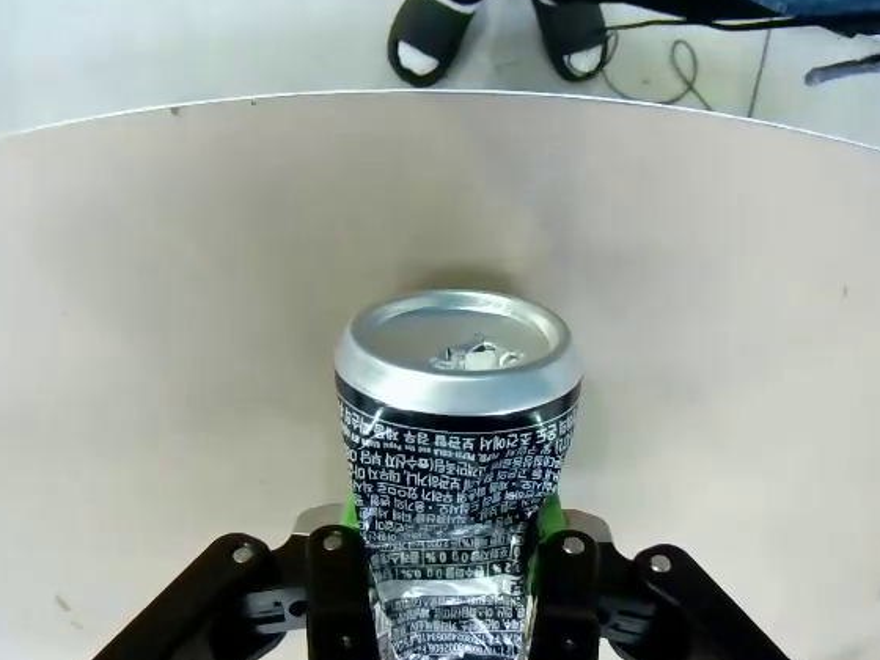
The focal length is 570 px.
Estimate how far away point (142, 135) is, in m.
0.118
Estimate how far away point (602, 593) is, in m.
0.099
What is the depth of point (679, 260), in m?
0.136
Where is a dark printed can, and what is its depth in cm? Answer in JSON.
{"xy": [461, 379], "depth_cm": 10.0}
